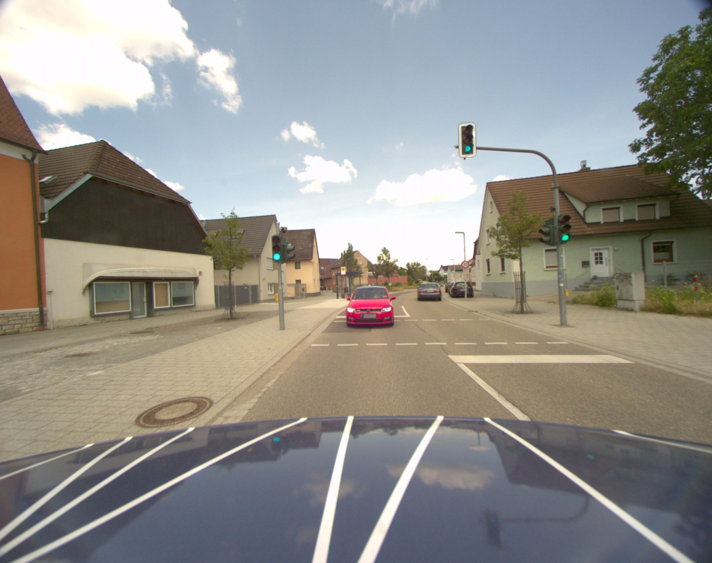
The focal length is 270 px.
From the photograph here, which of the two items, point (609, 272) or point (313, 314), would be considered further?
point (609, 272)

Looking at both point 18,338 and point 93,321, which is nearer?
point 18,338

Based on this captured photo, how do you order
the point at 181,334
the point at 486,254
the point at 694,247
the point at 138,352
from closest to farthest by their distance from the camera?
the point at 138,352 → the point at 181,334 → the point at 694,247 → the point at 486,254

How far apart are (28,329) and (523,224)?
20.6 meters

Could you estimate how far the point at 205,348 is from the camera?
7.05 metres

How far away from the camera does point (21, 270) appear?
1046 centimetres

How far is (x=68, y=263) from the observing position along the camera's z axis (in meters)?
11.8

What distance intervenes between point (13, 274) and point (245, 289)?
13.5 metres

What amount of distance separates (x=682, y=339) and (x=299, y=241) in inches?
1485

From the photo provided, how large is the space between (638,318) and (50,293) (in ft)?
75.7

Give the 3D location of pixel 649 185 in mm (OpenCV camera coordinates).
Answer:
(20112, -6574, 18671)

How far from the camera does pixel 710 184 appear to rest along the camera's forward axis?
44.8 feet

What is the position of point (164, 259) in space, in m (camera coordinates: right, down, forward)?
(-11.77, -1.30, 15.99)

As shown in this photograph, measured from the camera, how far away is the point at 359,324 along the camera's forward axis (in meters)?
10.2

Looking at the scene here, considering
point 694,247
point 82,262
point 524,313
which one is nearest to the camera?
point 524,313

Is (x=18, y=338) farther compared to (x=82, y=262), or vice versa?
(x=82, y=262)

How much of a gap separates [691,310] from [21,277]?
80.7 feet

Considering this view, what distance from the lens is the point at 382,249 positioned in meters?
47.3

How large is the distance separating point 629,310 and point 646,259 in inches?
438

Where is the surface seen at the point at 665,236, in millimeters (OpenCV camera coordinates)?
(19967, -2851, 17559)

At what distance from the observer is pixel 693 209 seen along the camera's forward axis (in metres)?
17.6

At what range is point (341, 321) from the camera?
37.7ft

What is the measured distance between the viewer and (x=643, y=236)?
17.7m
